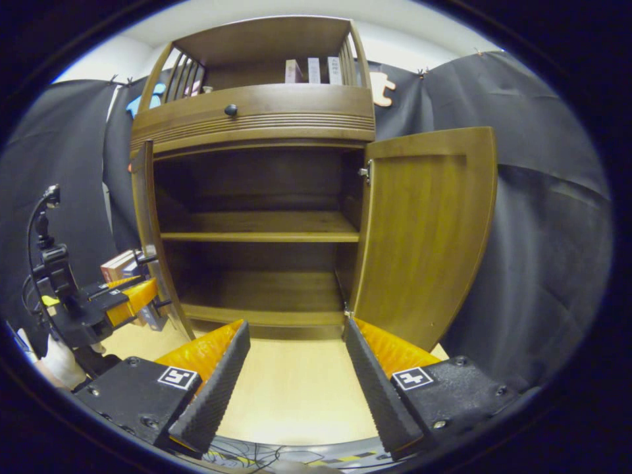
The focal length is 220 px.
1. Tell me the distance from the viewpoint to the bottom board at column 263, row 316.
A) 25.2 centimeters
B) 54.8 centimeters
B
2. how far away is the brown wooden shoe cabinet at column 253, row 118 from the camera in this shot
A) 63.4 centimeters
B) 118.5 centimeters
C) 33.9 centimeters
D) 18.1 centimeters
C
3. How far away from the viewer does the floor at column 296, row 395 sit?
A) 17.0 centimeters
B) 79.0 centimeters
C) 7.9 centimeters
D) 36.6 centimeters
D
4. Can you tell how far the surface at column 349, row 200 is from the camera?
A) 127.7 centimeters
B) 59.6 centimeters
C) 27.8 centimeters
B
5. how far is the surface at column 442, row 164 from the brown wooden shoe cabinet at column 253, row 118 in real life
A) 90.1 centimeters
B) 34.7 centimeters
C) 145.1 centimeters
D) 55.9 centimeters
B
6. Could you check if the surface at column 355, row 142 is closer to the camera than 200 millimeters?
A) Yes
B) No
B
